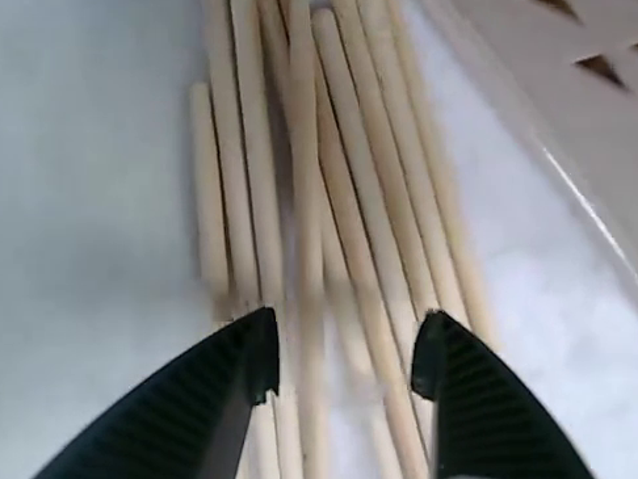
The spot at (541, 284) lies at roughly 15 cm from the camera.
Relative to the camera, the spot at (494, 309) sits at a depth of 14 cm.
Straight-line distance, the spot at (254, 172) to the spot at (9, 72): 5 cm.
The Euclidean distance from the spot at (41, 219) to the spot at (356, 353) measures 8 cm.
